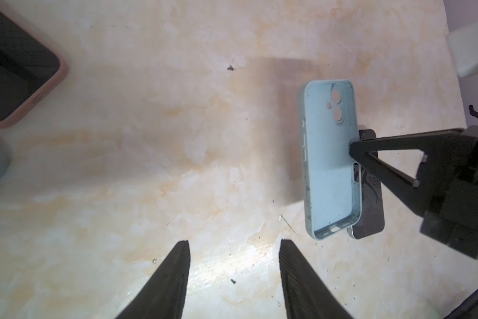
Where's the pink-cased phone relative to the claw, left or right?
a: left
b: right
a
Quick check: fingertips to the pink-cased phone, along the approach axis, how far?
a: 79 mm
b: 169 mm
a
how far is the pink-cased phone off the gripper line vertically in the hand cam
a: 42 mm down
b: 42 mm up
b
